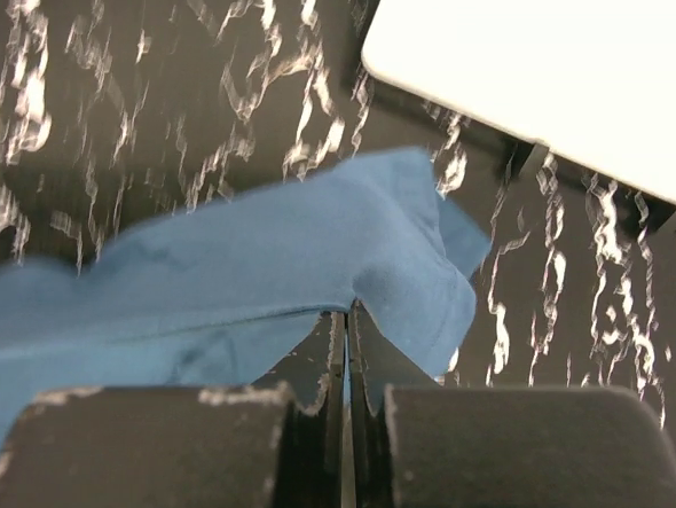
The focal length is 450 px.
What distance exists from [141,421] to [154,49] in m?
0.373

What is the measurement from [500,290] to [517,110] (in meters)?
0.146

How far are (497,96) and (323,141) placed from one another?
0.140m

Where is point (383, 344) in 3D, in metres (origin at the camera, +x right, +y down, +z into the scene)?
(0.010, 0.020, 0.101)

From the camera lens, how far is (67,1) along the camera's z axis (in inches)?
13.13

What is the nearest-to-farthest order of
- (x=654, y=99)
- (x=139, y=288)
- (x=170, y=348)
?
(x=170, y=348), (x=139, y=288), (x=654, y=99)

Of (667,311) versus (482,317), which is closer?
(482,317)

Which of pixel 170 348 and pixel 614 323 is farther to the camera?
pixel 614 323

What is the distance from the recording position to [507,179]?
38.4 cm

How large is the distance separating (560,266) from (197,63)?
0.345 metres

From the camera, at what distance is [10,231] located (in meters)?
0.314

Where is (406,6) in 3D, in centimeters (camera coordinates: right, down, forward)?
(4.7, -17.0, 30.3)

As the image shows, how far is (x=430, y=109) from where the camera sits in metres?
0.377

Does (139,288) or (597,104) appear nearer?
(139,288)

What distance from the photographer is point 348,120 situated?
364mm

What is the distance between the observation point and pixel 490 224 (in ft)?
1.239

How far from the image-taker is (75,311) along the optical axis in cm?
28.7

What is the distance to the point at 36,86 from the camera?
1.065 ft

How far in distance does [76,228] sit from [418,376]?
0.314 meters

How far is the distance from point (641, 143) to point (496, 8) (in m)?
0.166

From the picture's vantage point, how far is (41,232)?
0.318 meters

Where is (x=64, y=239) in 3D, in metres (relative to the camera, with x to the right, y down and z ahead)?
(-0.193, -0.011, 0.320)

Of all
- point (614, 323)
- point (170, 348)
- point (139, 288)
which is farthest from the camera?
point (614, 323)
